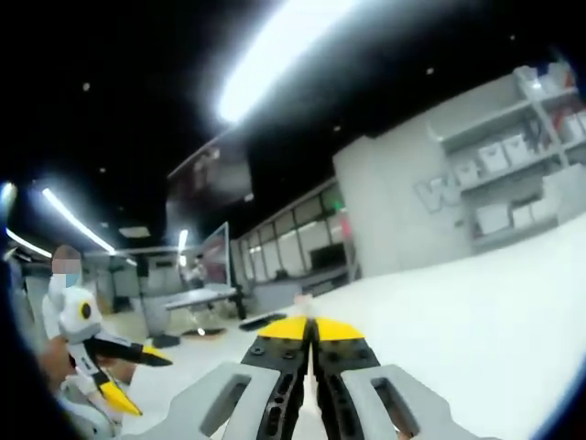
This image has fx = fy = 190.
1. Determine whether pixel column 372, row 304 or pixel column 336, row 87 is closer to the camera.
Pixel column 372, row 304 is closer to the camera.
2. From the camera, how far is pixel column 354, row 218?
Roughly 2.90m from the viewpoint.
3. Hey, which is nearer the camera, pixel column 371, row 280 or pixel column 214, row 112?
Pixel column 371, row 280 is closest.
4. Compute the depth of pixel column 355, row 252 in camera coordinates.
Roughly 2.87m.
5. Check: pixel column 201, row 154 nearer than 0.5m to camera? Write 1 for yes and 0 for no.
0
6. What is the true 3D distance from pixel column 201, row 154 to pixel column 354, row 218?
Just about 2.47m.
